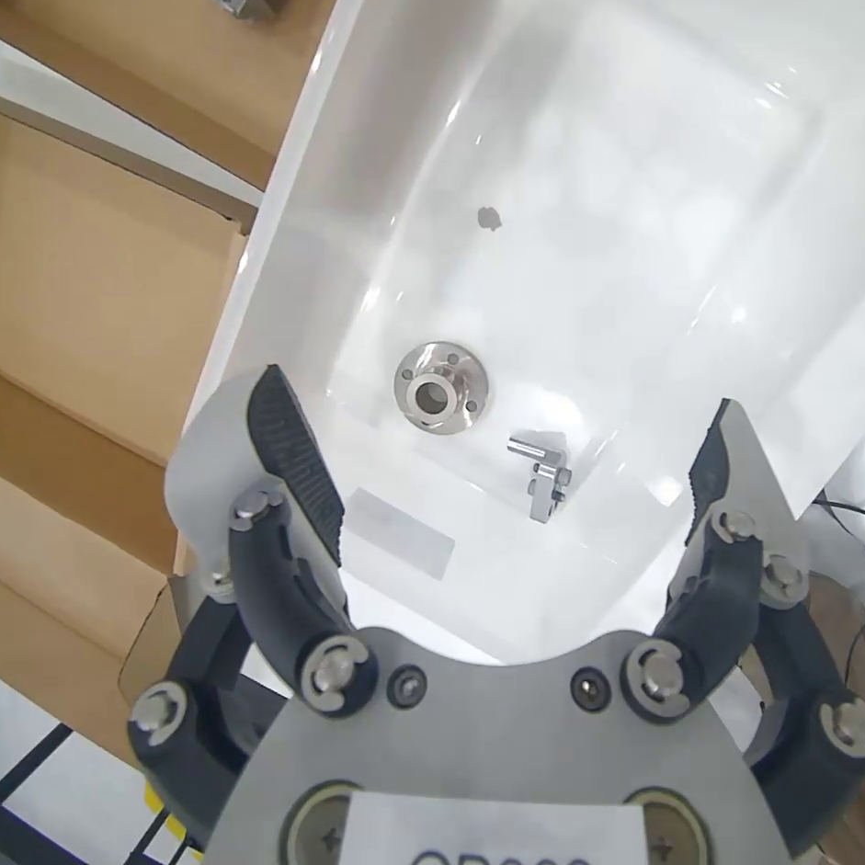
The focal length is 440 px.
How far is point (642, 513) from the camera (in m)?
0.268
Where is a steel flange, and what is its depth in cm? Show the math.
Pixel: (443, 377)
Opposite edges: (407, 353), (475, 421)
Span in the image = √((475 - 407)² + (421 - 353)²) = 96 px
Actual span ≈ 5.8 cm
Distance from the camera = focal length × actual span / span in the image = 440 × 5.8 / 96 = 26.6 cm
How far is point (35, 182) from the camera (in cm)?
26.4
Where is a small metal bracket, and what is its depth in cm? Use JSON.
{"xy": [545, 473], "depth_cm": 25.1}
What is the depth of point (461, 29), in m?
0.204
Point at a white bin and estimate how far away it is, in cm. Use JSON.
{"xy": [724, 124], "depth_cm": 20.5}
